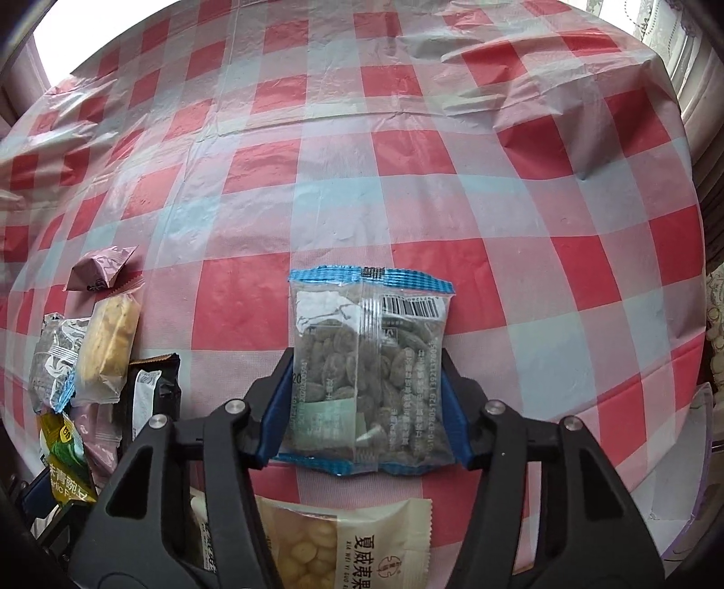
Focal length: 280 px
estimated depth of the spot at pixel 369,200:
168 mm
depth at the spot at pixel 312,321:
110 mm
camera range to the spot at pixel 345,340:
106 mm
larger camera distance the spot at pixel 402,217 or the spot at pixel 292,303:
the spot at pixel 402,217
excess range of the spot at pixel 541,158 relative to the spot at pixel 223,357:
58 mm
